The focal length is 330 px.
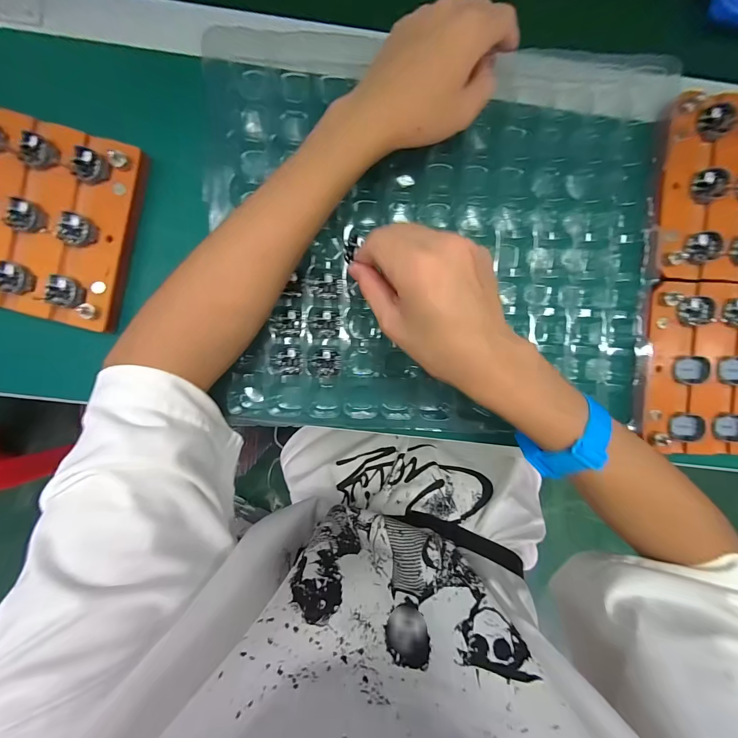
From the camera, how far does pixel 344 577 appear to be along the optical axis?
0.729 feet

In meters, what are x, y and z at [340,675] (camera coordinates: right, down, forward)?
(-0.016, 0.168, 0.180)

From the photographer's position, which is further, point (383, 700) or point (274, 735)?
point (383, 700)

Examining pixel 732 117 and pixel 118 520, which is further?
pixel 732 117

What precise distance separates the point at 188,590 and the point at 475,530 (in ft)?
1.044

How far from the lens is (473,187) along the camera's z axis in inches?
11.12

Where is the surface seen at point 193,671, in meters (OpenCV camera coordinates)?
(-0.086, 0.148, 0.160)

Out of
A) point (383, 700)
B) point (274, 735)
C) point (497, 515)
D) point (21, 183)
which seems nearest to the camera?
point (274, 735)

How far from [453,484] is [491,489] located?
0.048 m

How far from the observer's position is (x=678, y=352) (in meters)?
0.285

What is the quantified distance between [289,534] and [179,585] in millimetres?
109

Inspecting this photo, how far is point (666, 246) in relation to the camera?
27.4 centimetres

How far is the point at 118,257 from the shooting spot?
26.6 centimetres

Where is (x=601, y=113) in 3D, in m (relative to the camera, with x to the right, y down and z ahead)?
(0.192, -0.211, 0.271)

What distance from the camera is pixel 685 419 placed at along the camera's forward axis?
287 millimetres

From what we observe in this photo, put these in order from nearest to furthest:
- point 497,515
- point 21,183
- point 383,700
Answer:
point 383,700, point 21,183, point 497,515

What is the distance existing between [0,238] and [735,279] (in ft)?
1.997

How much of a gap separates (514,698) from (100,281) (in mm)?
399

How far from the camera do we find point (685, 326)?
28.3 cm

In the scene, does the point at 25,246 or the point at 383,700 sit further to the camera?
the point at 25,246

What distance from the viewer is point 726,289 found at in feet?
0.915

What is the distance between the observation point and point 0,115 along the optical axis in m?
0.253

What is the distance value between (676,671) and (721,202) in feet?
1.111
